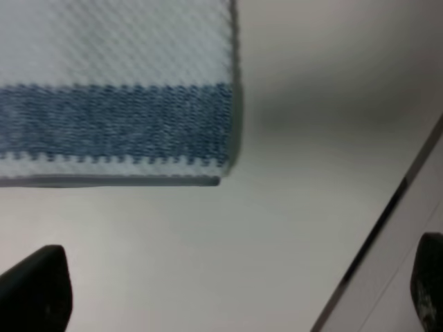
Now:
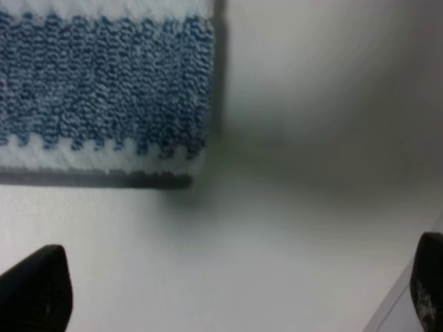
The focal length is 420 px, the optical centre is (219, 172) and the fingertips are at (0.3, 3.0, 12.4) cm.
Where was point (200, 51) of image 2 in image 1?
[225, 103]
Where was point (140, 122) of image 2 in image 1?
[189, 146]
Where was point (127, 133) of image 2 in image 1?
[181, 152]
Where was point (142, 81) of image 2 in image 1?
[190, 122]
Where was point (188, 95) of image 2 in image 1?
[218, 128]
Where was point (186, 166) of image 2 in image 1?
[217, 171]
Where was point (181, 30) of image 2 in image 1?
[213, 91]
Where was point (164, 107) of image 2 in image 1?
[203, 136]
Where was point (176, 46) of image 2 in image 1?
[210, 100]
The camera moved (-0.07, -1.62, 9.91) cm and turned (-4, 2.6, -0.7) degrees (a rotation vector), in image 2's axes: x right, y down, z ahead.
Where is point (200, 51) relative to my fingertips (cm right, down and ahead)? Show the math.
Match in image 1: (225, 103)
Lens distortion: small
With the camera's turn undone = (225, 103) rotated by (4, -2.6, 0.7) degrees = (207, 72)
Parallax in y = 72 - 51 = 21 px
Pixels from centre = 72 - 172 = -100 px
Depth = (focal length · move down - pixels from centre · move ahead) / parallax = (420 · (-1.62) - (-100) · 9.91) / 21 = (-680.4 - (-991)) / 21 = 310.6 / 21 = 14.8 cm
Right of the camera = (x - centre x) · depth / focal length = (200 - 219) · 14.8 / 420 = -0.7 cm
Down from the camera = (y - centre y) · depth / focal length = (51 - 172) · 14.8 / 420 = -4.3 cm
Offset = (right, down, depth) - fingertips = (-0.7, -4.3, 14.8) - (0.3, 3.0, 12.4) = (-1.0, -7.3, 2.4) cm
Is that point where the fingertips would close? no
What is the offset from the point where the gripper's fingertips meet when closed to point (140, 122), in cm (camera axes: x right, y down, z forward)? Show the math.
Match in image 1: (189, 146)
Lens distortion: small
With the camera's turn undone = (189, 146) rotated by (4, -2.6, 0.7) degrees = (170, 116)
Parallax in x = 170 - 140 = 30 px
Pixels from centre = 170 - 219 = -49 px
Depth = (focal length · move right - pixels from centre · move ahead) / parallax = (420 · (-0.07) - (-49) · 9.91) / 30 = (-29.4 - (-485.59)) / 30 = 456.19 / 30 = 15.2 cm
Right of the camera = (x - centre x) · depth / focal length = (140 - 219) · 15.2 / 420 = -2.9 cm
Down from the camera = (y - centre y) · depth / focal length = (122 - 172) · 15.2 / 420 = -1.8 cm
Offset = (right, down, depth) - fingertips = (-2.9, -1.8, 15.2) - (0.3, 3.0, 12.4) = (-3.2, -4.8, 2.8) cm
Is that point where the fingertips would close? no
